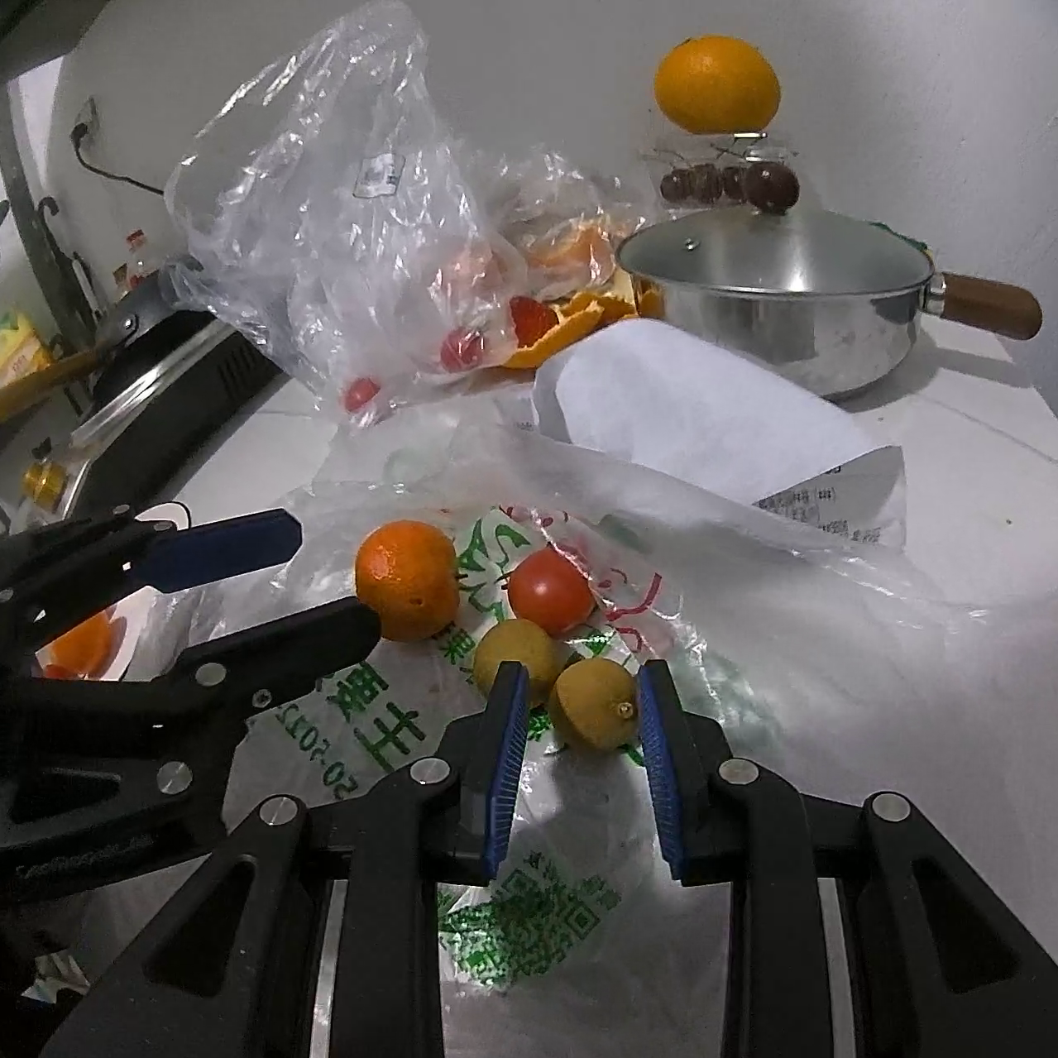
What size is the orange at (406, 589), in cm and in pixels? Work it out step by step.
Actual size: about 3.9 cm
Endpoints: (400, 520), (412, 641)
Size in pixels = sqrt((412 - 400)^2 + (641 - 520)^2) = 122 px
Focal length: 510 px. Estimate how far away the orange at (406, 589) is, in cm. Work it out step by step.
Distance = focal length * actual size / size in pixels = 510 * 3.9 / 122 = 16.3 cm
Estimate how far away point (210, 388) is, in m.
0.350
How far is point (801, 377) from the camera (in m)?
0.206
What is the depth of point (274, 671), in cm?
9.6
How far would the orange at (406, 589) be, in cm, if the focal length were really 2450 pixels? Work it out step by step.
Distance = focal length * actual size / size in pixels = 2450 * 3.9 / 122 = 78.3 cm
